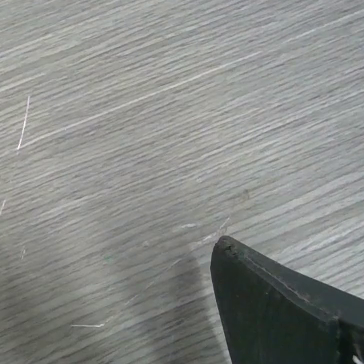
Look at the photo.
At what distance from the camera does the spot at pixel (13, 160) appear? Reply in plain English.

In camera coordinates, the spot at pixel (13, 160) has a depth of 18.5 cm.

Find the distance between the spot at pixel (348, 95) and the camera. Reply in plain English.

Measured from the camera, the spot at pixel (348, 95) is 21.6 cm away.

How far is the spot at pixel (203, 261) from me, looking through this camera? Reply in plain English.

The range from the camera to the spot at pixel (203, 261) is 18.0 cm.

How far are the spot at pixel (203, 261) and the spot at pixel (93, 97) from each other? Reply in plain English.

The distance separating the spot at pixel (203, 261) and the spot at pixel (93, 97) is roughly 9.0 cm.

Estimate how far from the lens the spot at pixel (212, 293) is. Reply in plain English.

Relative to the camera, the spot at pixel (212, 293) sits at a depth of 17.6 cm.

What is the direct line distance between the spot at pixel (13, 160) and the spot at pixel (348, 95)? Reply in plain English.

The segment joining the spot at pixel (13, 160) and the spot at pixel (348, 95) has a length of 15.5 cm.

